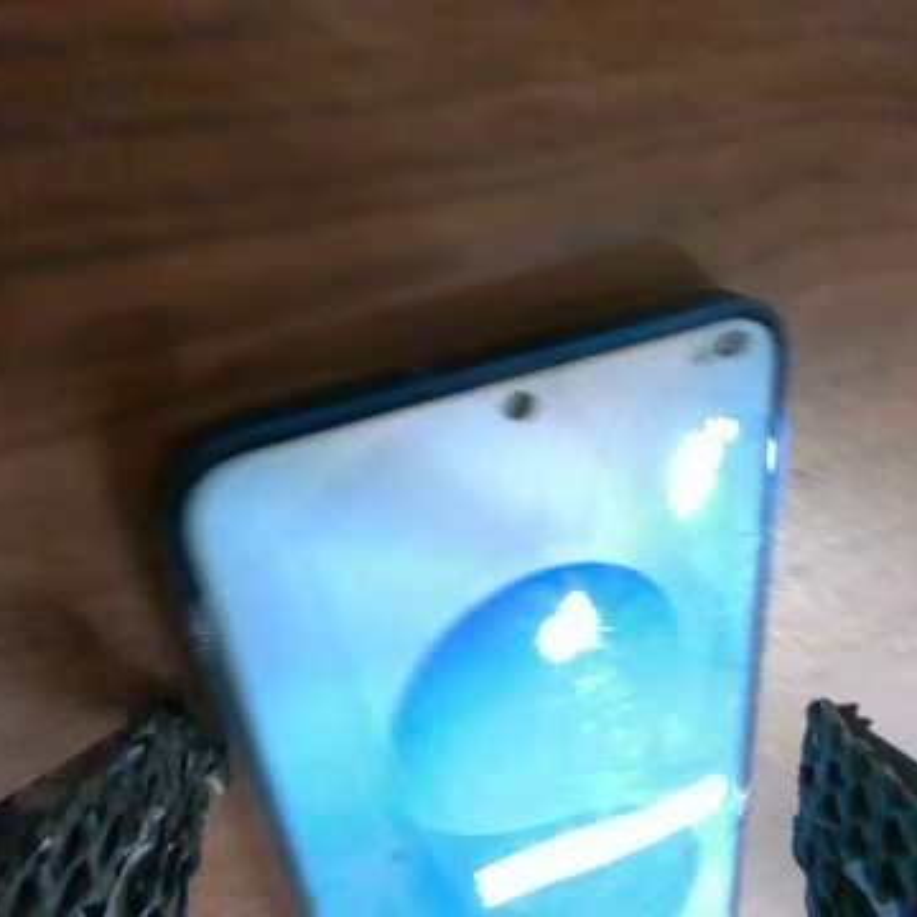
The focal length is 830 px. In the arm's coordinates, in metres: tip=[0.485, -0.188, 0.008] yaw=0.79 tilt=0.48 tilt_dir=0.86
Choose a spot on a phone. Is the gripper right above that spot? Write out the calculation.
Phone: at (472, 543)
Going straight down, the gripper lands at: (466, 692)
Error right in the picture ≈ 0.002 m
Error up in the picture ≈ 0.021 m
Picture right, in the arm's axes = (cos(yaw), sin(yaw)) = (cos(0.79), sin(0.79)) = (0.704, 0.710)
Picture up, in the arm's axes = (-sin(yaw), cos(yaw)) = (-0.710, 0.704)
Move = error right · picture right + error up · picture up = 0.002 · (0.704, 0.710) + 0.021 · (-0.710, 0.704) = (-0.014, 0.016) m
New position = tip + move = (0.485, -0.188) + (-0.014, 0.016) = (0.471, -0.172) m
Length of the move = √((-0.014)² + 0.016²) = 0.021 m
Lined up (within 0.02 m)? 0.021 ≥ 0.02, so no
